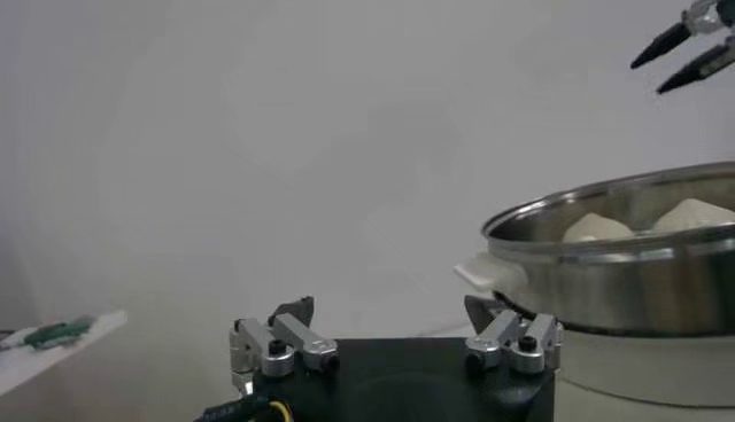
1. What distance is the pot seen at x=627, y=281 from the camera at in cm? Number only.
26.8
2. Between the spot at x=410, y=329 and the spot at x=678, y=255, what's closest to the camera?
spot at x=678, y=255
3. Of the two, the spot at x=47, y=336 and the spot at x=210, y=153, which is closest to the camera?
spot at x=47, y=336
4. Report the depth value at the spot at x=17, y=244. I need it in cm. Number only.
68.6
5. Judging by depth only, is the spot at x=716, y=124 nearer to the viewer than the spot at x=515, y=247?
No.
